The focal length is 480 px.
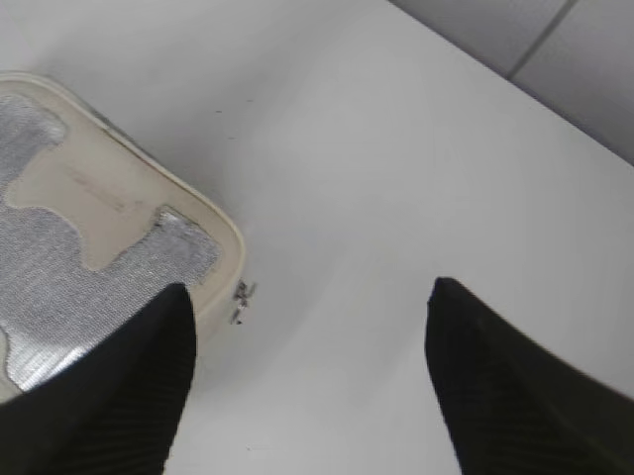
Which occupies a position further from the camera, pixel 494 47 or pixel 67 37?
pixel 494 47

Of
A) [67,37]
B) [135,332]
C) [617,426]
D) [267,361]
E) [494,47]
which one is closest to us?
[617,426]

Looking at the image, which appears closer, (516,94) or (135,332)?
(135,332)

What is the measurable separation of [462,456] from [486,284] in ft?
1.111

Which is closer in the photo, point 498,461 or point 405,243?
point 498,461

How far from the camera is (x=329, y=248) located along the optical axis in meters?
0.411

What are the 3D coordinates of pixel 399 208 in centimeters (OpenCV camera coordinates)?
(7.2, -1.0, 43.3)

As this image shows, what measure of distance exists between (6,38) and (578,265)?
54.7 cm

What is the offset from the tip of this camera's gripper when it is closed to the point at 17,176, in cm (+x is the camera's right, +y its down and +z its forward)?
(-16.6, -4.9, 15.0)

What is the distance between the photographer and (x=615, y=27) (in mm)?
442

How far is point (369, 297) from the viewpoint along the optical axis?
0.402 metres

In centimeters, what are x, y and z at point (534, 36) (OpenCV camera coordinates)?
(21.7, -18.5, 49.4)

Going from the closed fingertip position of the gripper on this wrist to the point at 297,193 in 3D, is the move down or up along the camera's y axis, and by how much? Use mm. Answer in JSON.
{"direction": "up", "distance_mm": 48}

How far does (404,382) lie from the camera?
384 mm

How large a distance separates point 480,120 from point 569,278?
16.8cm

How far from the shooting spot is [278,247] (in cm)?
40.6

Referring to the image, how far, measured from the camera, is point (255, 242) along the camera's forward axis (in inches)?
15.92

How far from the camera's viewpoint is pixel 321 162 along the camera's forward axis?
1.434 ft

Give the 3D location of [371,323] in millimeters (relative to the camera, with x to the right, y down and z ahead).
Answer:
(43, 84, 396)

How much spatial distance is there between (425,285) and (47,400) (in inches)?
14.40

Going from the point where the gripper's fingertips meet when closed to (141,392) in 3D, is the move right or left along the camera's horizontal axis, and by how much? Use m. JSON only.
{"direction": "left", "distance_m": 0.030}

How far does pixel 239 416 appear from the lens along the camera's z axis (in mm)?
360

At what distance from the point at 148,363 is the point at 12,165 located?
238 mm

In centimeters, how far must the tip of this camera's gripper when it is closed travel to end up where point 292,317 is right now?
27.3

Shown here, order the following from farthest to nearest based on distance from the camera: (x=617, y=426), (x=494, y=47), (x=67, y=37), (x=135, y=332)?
(x=494, y=47) → (x=67, y=37) → (x=135, y=332) → (x=617, y=426)

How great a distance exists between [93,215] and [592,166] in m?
0.444

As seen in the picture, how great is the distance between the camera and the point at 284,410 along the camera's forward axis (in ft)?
1.199
